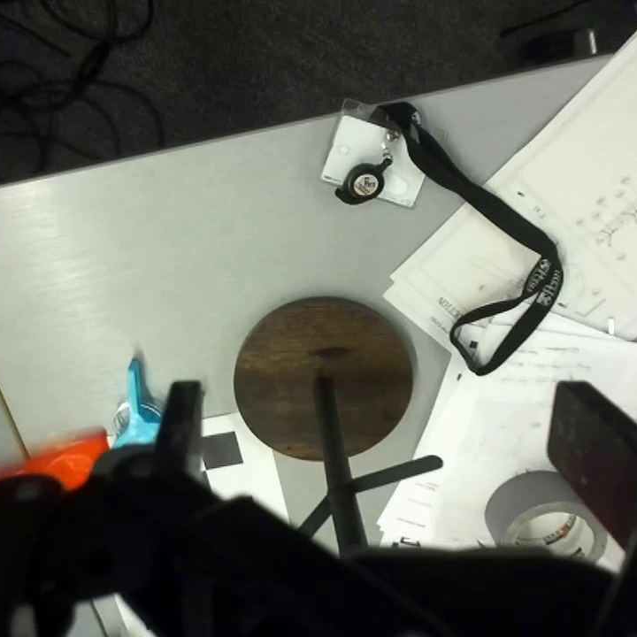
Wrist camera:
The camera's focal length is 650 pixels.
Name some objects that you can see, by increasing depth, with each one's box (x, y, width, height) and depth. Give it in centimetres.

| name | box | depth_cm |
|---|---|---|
| black lanyard | [376, 102, 188, 273] | 57.1 |
| gray tape roll | [485, 471, 123, 92] | 62.2 |
| blue plastic tool | [113, 357, 48, 91] | 63.1 |
| white paper sheet | [378, 310, 240, 234] | 68.7 |

